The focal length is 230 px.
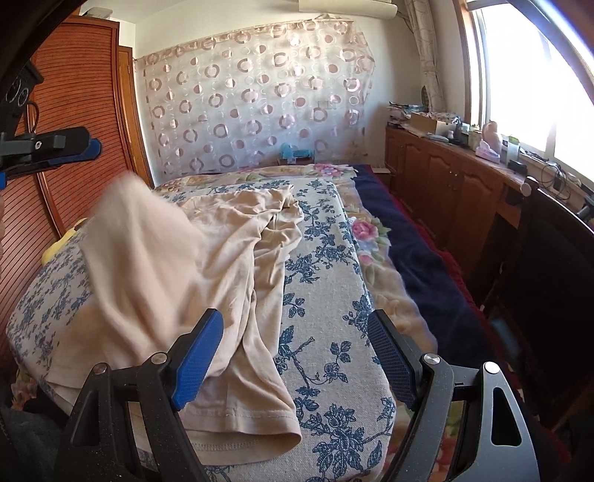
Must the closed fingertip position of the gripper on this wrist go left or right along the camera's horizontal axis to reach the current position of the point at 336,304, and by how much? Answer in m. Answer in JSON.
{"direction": "right", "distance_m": 0.037}

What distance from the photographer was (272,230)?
0.294 metres

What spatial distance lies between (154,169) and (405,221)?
2436 millimetres

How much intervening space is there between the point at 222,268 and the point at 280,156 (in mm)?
1977

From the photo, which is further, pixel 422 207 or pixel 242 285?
pixel 422 207

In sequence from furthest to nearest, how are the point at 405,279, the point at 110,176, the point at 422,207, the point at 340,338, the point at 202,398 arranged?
the point at 422,207 → the point at 110,176 → the point at 405,279 → the point at 340,338 → the point at 202,398

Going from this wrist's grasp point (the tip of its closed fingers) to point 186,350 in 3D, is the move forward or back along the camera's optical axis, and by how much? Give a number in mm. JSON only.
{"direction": "back", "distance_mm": 54}

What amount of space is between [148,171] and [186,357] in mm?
2607

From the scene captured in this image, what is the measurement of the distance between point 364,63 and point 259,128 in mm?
1178

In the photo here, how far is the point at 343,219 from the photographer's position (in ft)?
1.051

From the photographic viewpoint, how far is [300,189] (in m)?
0.405

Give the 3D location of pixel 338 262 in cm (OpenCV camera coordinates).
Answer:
(4.7, 0.8, 24.6)

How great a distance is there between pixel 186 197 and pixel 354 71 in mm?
2007

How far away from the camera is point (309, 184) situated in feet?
1.391

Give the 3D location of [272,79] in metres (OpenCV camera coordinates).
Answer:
(-0.195, -1.564, 1.605)

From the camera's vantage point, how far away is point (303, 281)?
22.7 cm

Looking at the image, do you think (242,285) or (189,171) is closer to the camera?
(242,285)

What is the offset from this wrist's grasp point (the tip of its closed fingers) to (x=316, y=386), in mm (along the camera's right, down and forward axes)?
(15, 58, 16)

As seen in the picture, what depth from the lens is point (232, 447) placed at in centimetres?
11.4

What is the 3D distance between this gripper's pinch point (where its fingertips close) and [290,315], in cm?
6.8

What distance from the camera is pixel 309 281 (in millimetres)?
225

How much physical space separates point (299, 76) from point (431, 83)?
1163 millimetres

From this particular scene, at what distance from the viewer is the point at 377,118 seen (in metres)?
1.786

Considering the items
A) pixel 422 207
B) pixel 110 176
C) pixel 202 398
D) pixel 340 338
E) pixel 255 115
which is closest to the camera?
pixel 202 398

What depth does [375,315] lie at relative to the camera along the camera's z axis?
10.1 cm

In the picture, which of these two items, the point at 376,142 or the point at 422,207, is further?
the point at 376,142

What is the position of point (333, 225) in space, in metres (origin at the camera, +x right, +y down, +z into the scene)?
(0.052, -0.041, 0.307)
